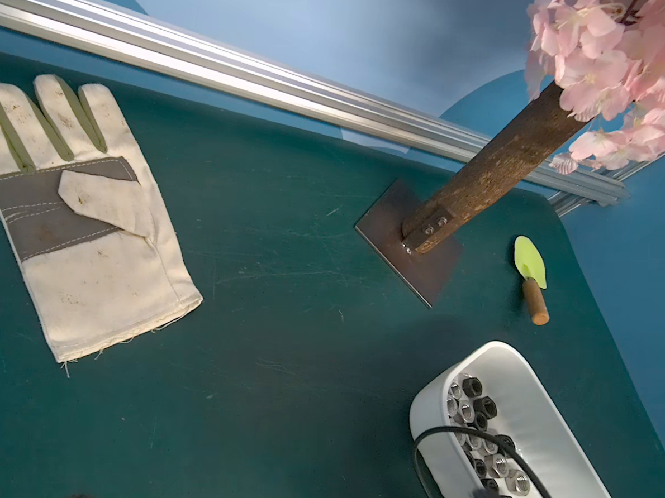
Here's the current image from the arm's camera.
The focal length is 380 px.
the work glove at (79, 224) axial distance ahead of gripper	9.8 inches
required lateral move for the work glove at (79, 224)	left
